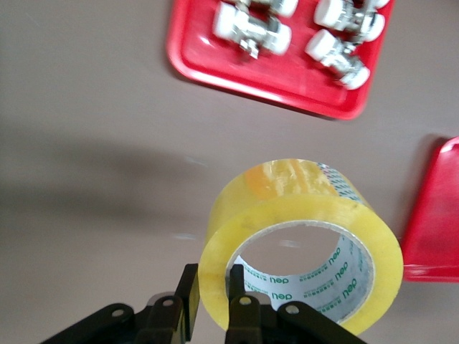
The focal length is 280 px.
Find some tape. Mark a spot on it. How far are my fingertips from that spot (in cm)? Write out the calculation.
Where the fingertips would meet: pixel (214, 280), depth ≈ 16.4 cm
Tape: pixel (280, 195), depth ≈ 12.6 cm
Forward = object depth − fingertip depth = 12.6 − 16.4 = -3.8 cm
Right of the fingertips ≈ 3.2 cm
Down from the fingertips ≈ -5.3 cm
Distance = √(forward² + right² + down²) = √((-3.8)² + 3.2² + (-5.3)²) = 7.3 cm
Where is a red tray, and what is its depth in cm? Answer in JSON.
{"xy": [431, 239], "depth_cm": 63.5}
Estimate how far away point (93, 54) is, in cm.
36.4
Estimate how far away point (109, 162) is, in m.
0.40
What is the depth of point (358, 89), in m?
0.48
